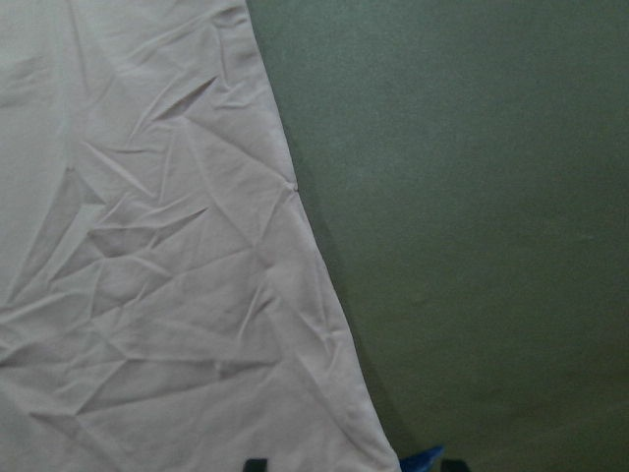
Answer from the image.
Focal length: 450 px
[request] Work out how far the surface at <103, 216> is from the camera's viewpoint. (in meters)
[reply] It's roughly 0.227 meters from the lens.
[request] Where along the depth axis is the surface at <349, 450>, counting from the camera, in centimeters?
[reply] Somewhere near 17.1 centimeters.
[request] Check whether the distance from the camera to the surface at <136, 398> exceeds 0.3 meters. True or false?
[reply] False.
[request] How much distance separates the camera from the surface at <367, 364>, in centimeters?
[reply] Approximately 18.6 centimeters.
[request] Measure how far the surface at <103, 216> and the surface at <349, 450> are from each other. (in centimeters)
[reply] approx 15.9 centimeters
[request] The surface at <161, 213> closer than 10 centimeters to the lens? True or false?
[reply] False.
